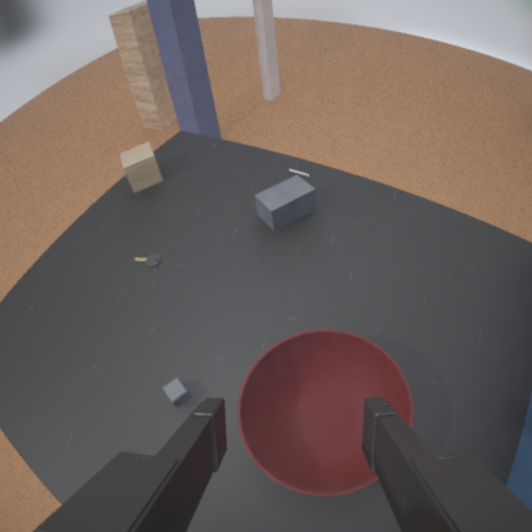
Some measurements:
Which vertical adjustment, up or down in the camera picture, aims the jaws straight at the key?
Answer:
Up
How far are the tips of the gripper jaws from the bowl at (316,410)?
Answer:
24.6 centimetres
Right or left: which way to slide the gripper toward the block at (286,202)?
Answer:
Left
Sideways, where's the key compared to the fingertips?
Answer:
Left: 22.3 centimetres
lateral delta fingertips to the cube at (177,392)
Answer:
Left: 13.4 centimetres
